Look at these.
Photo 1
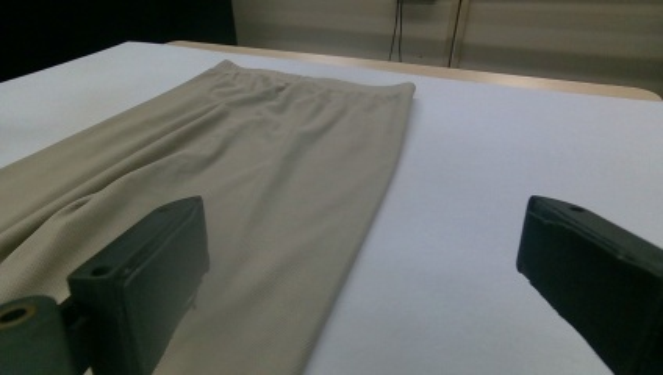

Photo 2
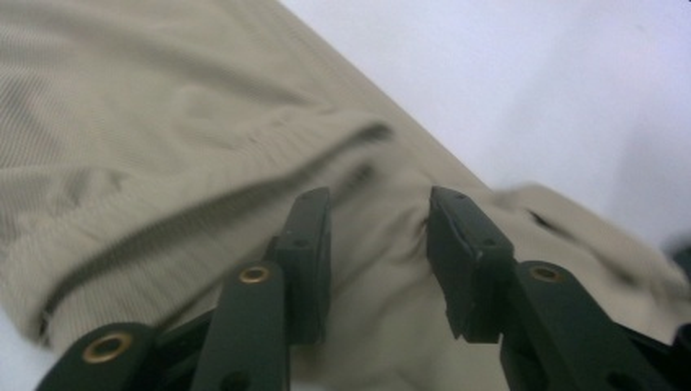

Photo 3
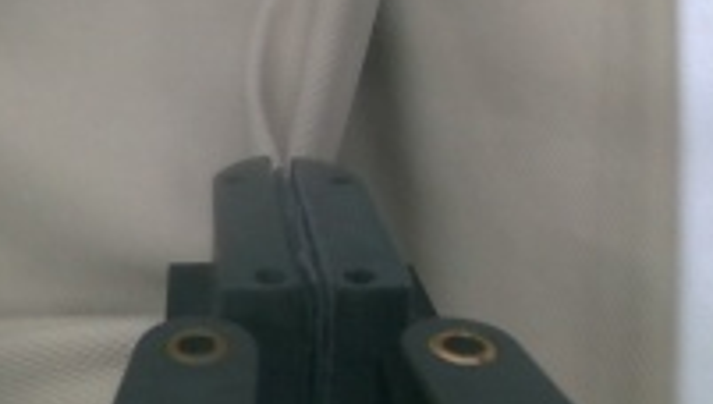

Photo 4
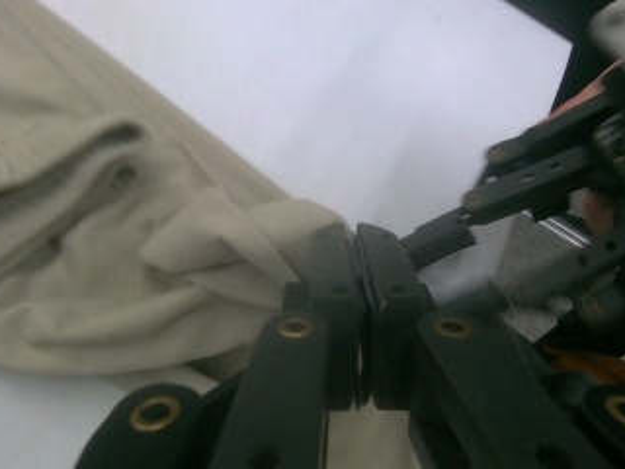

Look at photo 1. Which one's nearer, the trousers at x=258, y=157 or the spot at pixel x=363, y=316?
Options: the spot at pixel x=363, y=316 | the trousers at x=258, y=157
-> the spot at pixel x=363, y=316
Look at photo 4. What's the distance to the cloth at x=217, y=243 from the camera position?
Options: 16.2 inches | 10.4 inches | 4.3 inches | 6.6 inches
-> 4.3 inches
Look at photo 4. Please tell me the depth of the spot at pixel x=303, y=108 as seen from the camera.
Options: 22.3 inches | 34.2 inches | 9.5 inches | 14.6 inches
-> 9.5 inches
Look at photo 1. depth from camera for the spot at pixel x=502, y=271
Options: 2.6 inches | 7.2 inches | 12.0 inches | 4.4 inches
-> 7.2 inches
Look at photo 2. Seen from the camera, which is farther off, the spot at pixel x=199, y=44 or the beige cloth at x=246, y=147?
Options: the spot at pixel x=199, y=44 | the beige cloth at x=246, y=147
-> the spot at pixel x=199, y=44
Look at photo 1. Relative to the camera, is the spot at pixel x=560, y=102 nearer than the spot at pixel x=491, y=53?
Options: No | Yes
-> Yes
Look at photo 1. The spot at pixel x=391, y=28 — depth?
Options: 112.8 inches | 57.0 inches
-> 57.0 inches
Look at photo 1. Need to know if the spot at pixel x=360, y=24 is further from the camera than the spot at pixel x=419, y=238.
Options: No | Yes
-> Yes
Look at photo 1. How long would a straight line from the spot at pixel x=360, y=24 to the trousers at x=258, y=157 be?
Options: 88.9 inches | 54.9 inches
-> 54.9 inches
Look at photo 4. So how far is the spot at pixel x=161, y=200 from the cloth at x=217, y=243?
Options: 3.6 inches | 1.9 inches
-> 3.6 inches
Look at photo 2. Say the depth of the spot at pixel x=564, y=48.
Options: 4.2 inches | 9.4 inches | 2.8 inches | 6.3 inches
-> 9.4 inches
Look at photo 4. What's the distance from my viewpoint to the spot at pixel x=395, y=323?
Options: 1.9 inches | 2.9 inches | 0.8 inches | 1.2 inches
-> 2.9 inches
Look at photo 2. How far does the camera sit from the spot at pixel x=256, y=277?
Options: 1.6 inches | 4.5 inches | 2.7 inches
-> 2.7 inches
